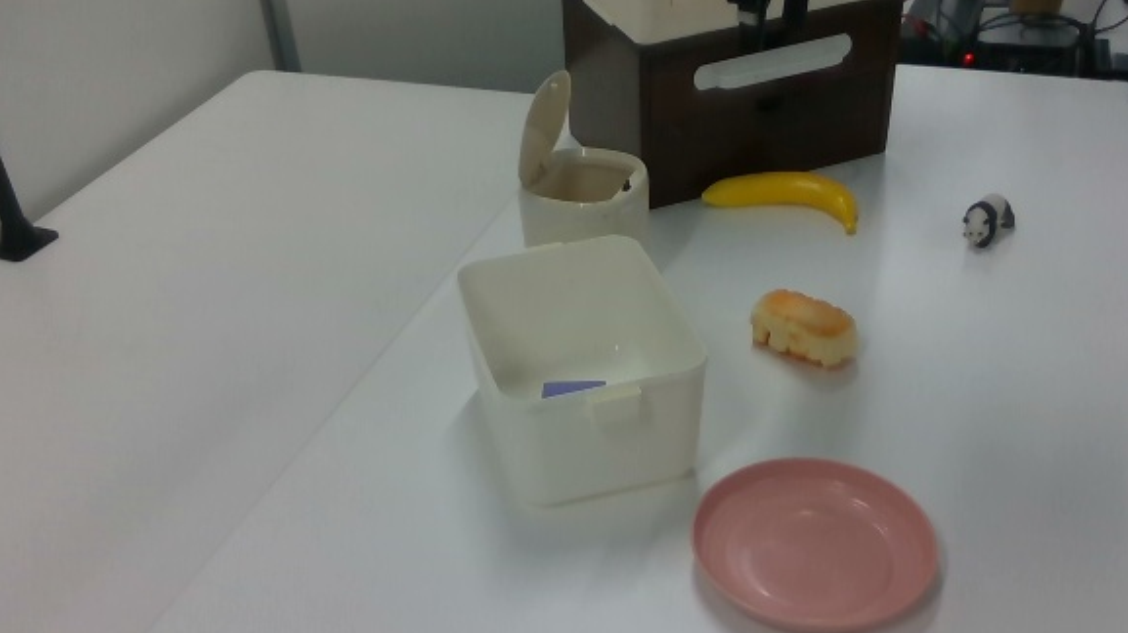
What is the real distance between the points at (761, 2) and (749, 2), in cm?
1.9
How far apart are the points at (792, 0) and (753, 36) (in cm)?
9.7
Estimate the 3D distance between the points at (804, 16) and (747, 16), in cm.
10.3
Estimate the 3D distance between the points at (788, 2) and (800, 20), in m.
0.020
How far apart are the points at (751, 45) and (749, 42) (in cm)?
0.4
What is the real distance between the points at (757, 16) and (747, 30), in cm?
1.4
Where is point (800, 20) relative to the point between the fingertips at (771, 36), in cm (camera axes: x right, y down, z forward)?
3.2, -2.1, 2.4
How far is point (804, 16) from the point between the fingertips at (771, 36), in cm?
4.6
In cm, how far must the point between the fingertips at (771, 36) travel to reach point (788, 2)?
4.8
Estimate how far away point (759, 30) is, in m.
1.040
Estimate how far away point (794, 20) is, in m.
1.117
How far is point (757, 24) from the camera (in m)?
1.038
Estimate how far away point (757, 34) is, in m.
1.043
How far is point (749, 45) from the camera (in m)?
1.046
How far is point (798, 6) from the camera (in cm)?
110.8
